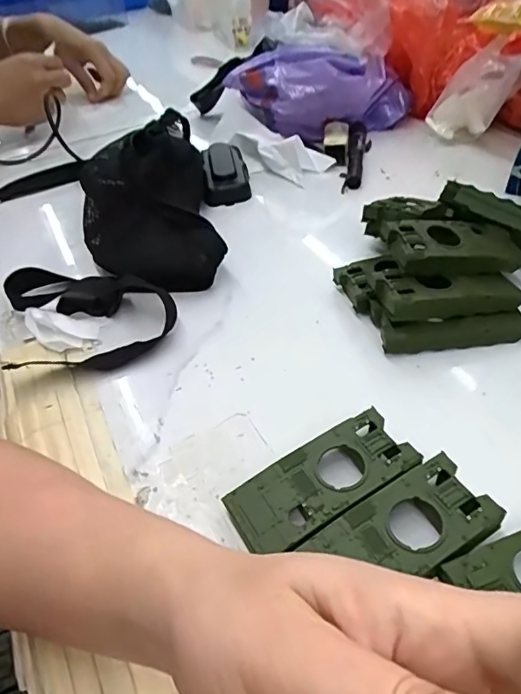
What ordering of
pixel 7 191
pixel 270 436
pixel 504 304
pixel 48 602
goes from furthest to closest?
pixel 7 191 → pixel 504 304 → pixel 270 436 → pixel 48 602

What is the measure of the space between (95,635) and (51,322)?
0.278 metres

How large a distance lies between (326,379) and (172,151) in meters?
0.258

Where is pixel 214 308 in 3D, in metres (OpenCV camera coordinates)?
(-0.038, -0.032, 0.429)

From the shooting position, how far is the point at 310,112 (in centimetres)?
60.2

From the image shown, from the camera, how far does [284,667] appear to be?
0.393 ft

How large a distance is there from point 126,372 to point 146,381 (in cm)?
2.0

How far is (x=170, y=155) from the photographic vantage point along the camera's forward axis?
0.471 m

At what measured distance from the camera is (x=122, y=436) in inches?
13.47

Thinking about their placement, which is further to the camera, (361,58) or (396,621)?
(361,58)

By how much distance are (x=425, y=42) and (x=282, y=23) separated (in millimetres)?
173

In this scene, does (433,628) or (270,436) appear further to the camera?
(270,436)

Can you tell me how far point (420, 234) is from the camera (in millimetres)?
386

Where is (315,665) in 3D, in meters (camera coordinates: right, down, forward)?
(0.013, 0.073, 0.120)

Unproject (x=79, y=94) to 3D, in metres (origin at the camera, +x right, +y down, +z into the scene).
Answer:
(-0.273, -0.381, 0.789)

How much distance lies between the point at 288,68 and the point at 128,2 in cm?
96.3

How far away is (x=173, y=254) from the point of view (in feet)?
1.450

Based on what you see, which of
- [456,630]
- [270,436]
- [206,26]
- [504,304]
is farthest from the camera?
[206,26]

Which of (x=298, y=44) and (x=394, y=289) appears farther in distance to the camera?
(x=298, y=44)

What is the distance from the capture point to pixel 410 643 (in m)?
0.130

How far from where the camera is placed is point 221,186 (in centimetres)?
54.8

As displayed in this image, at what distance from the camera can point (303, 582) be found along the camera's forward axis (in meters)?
0.143

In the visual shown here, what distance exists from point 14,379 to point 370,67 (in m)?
0.522
